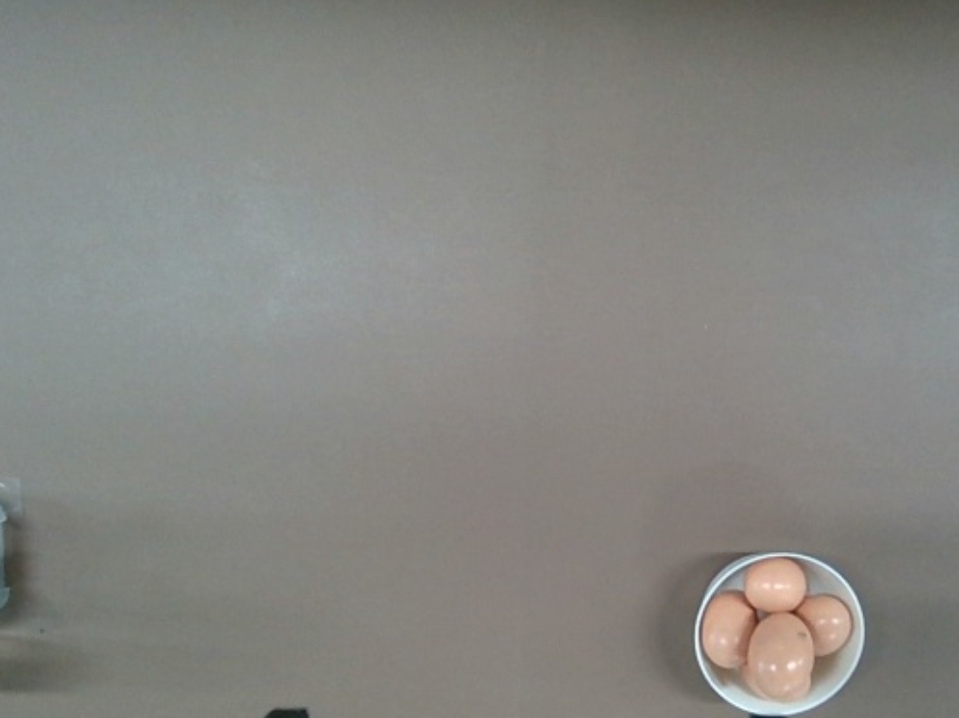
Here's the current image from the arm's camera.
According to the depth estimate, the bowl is 528 millimetres from the camera.
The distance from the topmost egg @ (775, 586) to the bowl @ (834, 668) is 80 millimetres.
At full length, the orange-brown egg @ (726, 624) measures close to 52 millimetres.
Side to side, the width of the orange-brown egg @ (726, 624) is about 33 millimetres.
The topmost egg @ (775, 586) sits 510 millimetres from the camera.
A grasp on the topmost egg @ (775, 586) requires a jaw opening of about 43 millimetres.
